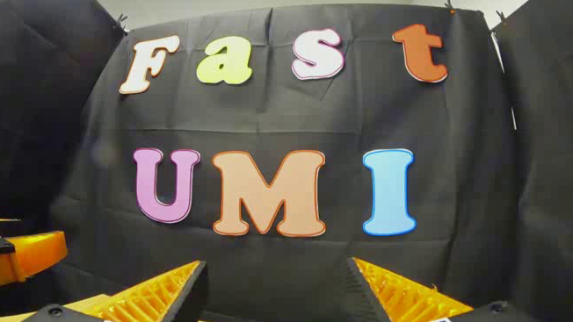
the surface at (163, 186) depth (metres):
0.97
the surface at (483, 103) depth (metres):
0.83
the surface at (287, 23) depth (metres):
1.09
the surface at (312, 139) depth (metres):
0.92
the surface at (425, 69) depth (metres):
0.91
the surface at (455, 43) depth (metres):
0.91
